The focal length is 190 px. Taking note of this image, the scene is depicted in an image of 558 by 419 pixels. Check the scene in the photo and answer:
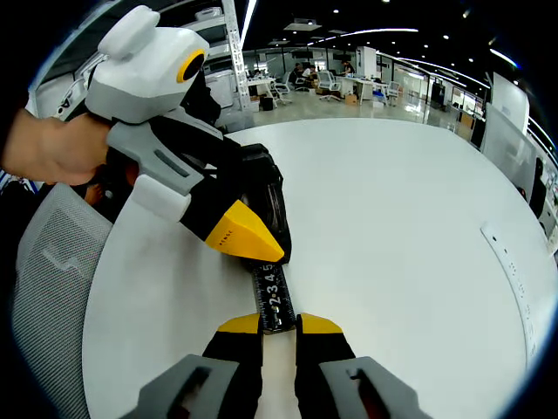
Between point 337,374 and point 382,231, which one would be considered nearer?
point 337,374

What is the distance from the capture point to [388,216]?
188 millimetres

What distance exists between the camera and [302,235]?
18.7cm

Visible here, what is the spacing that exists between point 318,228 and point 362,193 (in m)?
0.08

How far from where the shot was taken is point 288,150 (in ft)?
1.09

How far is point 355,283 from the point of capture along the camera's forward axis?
0.14 m

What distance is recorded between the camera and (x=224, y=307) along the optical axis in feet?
0.45

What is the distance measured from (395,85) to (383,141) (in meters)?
5.23

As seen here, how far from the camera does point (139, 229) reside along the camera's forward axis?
0.730ft

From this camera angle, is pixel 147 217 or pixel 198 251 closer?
pixel 198 251

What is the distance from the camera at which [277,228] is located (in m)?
0.14

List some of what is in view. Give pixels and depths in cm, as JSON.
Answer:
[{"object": "case", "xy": [262, 196], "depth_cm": 13.5}]

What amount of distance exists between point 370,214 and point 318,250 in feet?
0.26

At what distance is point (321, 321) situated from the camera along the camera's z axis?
0.09 metres

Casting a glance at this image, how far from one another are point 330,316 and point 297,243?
79 millimetres

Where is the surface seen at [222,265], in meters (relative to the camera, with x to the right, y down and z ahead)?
(-0.055, 0.041, 0.168)

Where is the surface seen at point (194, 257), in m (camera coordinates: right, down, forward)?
(-0.090, 0.035, 0.177)

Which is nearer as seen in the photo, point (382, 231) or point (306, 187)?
point (382, 231)
